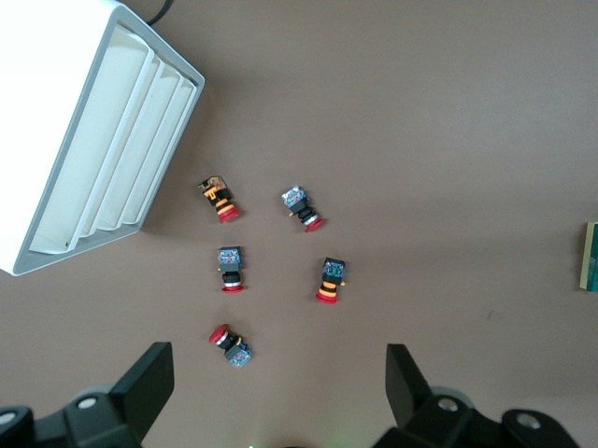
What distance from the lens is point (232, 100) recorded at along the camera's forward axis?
1.974ft

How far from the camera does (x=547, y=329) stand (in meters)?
0.67

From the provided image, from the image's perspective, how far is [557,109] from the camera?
60.2 centimetres

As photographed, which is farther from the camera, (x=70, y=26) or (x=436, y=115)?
(x=436, y=115)

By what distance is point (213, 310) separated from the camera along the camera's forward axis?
0.66 meters

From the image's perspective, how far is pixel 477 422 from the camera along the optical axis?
10.3 cm

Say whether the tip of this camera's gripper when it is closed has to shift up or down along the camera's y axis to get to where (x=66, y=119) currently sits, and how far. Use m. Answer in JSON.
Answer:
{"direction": "up", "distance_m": 0.163}

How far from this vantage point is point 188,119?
23.92 inches

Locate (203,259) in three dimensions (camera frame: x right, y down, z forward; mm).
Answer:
(-176, 57, 646)

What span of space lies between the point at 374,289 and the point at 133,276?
436mm

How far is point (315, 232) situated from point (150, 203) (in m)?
0.29

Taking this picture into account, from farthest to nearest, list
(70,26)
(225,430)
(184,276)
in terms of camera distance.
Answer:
(225,430)
(184,276)
(70,26)

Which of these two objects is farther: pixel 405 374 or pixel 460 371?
pixel 460 371

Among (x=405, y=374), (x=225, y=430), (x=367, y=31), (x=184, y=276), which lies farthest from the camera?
(x=225, y=430)

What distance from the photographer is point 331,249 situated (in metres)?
0.64

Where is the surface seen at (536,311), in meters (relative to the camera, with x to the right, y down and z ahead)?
(0.431, 0.153, 0.659)

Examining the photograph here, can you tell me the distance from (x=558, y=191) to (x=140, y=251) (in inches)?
29.22

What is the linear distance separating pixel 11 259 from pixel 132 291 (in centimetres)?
31.6

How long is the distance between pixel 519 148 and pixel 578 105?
4.61 inches

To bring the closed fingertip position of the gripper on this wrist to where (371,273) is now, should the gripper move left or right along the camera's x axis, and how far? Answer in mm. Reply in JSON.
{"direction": "right", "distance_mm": 135}

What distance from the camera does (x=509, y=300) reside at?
656 millimetres

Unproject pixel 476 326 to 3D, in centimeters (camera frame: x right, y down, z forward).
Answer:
(32.1, 18.1, 66.4)

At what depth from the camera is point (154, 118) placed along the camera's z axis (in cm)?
50.7

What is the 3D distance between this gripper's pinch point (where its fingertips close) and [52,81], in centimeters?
33.5

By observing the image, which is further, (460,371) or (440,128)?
(460,371)

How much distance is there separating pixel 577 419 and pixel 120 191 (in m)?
0.92

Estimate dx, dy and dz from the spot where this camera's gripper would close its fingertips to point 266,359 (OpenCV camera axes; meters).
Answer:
(-0.056, 0.185, 0.513)
